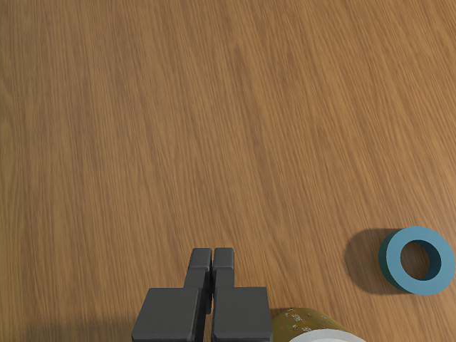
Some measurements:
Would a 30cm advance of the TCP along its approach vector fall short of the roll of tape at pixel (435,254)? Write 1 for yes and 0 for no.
0
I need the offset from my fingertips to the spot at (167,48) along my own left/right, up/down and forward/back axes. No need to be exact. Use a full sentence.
The displacement from the fingertips to the spot at (167,48) in the end-effector frame is 6cm to the left, 11cm up and 25cm forward.
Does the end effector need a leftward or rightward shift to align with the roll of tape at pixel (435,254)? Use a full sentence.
With the gripper as reference, the roll of tape at pixel (435,254) sits to the right.
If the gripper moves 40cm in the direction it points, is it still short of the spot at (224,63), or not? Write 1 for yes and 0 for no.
0
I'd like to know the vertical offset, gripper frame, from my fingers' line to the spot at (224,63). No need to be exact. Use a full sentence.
In the tool frame, the up-or-down offset from the tool line to the spot at (224,63) is 9cm up.
